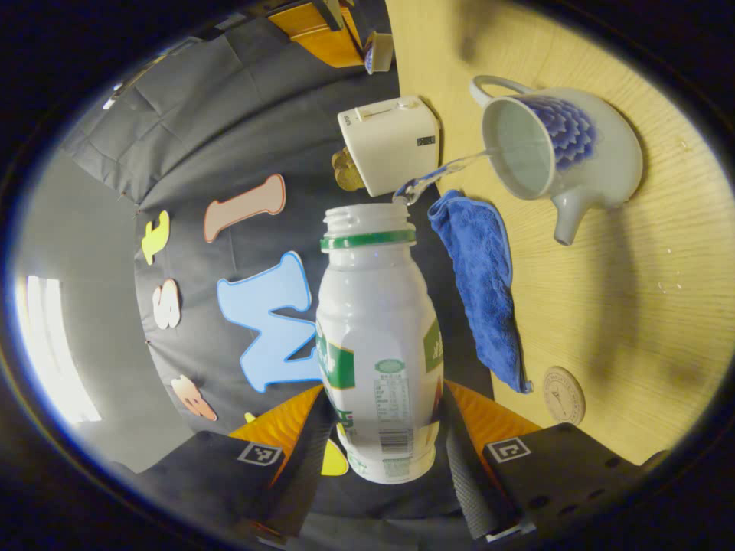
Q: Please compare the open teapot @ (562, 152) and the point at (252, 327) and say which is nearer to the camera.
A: Pretty sure it's the open teapot @ (562, 152).
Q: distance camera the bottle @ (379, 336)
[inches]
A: Its depth is about 3.5 in.
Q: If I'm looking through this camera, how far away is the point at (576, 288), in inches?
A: 6.4 in, roughly.
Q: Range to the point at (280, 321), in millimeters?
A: 608 mm.
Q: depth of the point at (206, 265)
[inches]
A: Close to 27.7 in.
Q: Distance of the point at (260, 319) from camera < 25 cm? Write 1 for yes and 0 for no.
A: 0
